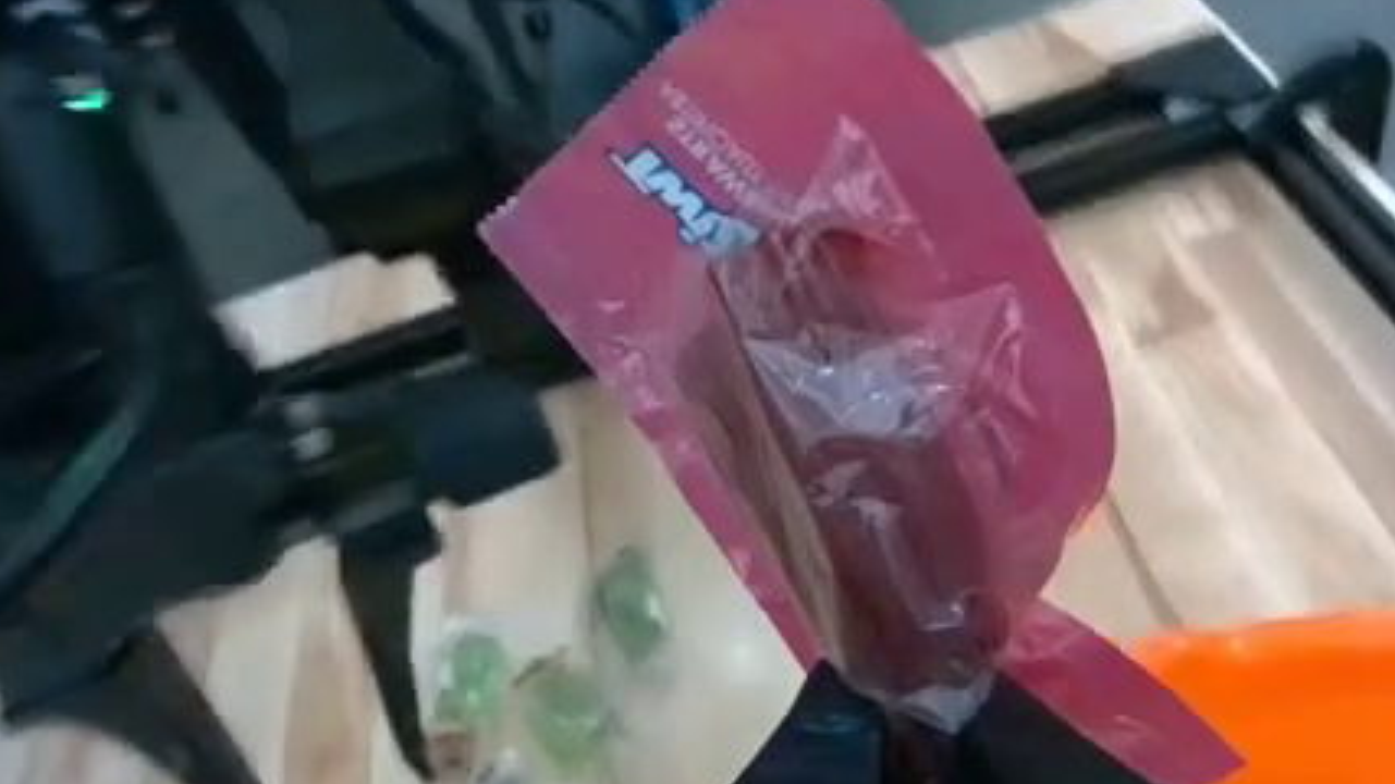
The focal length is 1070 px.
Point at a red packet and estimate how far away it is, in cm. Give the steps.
Pixel: (772, 240)
Endpoints: (733, 564), (1075, 307)
Span in pixels = sqrt((1075 - 733)**2 + (564 - 307)**2) = 428 px
True span ~ 4.3 cm
Distance = focal length * true span / span in pixels = 1070 * 4.3 / 428 = 10.8 cm
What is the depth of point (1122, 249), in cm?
49.8
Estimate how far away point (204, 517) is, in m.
0.229
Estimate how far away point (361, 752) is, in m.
0.431
